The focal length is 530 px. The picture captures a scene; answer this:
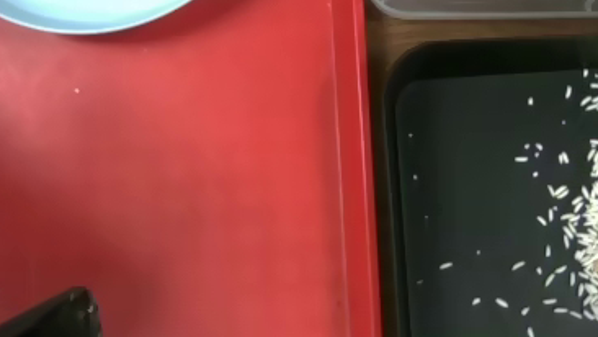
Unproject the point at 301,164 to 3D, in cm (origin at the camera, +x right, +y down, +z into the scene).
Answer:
(0.2, -0.2, 26.4)

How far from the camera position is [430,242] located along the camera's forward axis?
258mm

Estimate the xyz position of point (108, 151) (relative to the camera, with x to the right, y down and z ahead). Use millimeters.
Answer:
(-92, -9, 272)

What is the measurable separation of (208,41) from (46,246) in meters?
0.126

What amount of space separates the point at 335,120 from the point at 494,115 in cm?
7.9

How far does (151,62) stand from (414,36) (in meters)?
0.132

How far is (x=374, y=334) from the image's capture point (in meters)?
0.243

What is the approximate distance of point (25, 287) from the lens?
0.274 meters

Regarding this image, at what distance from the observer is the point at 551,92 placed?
0.253 metres

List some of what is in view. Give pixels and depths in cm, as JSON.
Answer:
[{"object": "black tray", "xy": [490, 234], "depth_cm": 25.5}]

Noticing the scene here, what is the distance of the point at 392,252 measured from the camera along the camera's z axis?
256mm

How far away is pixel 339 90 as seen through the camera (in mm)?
261

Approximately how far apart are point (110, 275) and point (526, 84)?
22.5 centimetres

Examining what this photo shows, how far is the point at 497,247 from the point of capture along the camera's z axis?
0.255 m

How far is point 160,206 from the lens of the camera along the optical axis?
26.9cm
